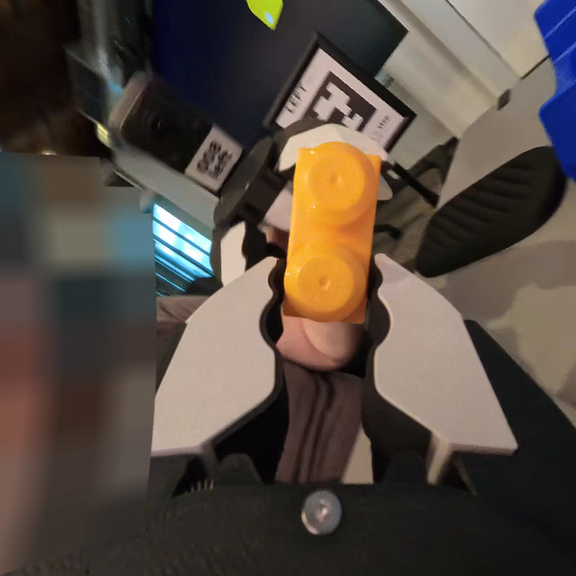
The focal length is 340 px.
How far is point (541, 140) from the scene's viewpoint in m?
0.345

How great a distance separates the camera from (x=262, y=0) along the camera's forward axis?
1.248 m

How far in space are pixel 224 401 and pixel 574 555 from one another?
0.209 ft

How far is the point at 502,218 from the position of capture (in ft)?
0.989

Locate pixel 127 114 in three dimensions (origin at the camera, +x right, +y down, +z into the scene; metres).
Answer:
(-0.092, -0.103, 0.209)

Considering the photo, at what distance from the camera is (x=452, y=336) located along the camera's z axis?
0.084m

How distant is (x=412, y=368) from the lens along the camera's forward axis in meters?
0.077

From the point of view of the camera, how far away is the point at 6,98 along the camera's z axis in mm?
2906

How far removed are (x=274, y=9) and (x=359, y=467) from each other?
1.547 m

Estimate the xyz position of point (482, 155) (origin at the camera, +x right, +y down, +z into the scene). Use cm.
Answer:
(28.7, -19.4, 45.4)

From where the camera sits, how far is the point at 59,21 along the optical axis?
2854 millimetres

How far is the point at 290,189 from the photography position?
0.228 m

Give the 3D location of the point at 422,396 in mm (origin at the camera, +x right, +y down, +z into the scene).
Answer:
(30, 23, 70)

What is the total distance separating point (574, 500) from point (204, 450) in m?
0.064

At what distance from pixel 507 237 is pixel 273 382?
31.0 cm

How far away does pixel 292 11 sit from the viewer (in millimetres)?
1224
